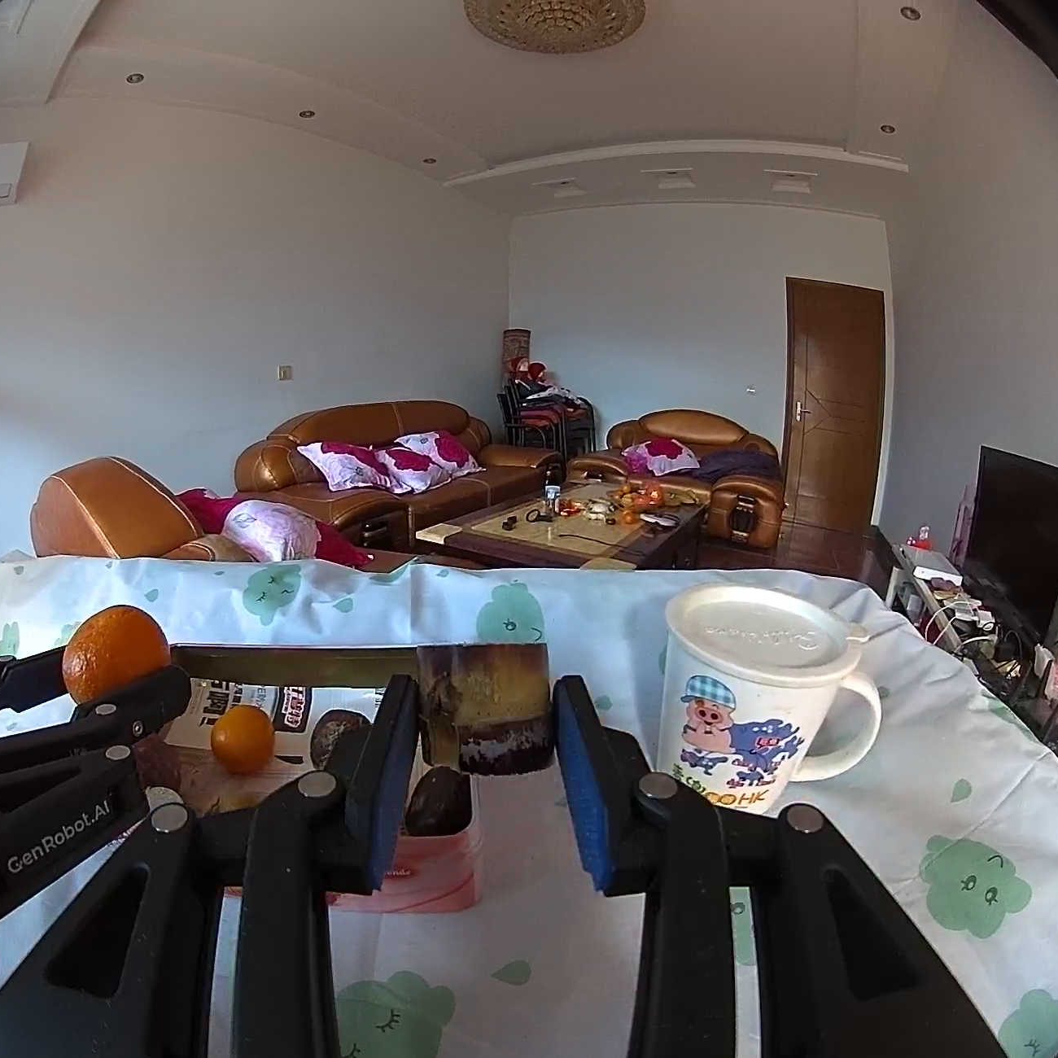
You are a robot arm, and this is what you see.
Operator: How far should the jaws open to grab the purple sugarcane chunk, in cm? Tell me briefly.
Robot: That'd be about 2.9 centimeters.
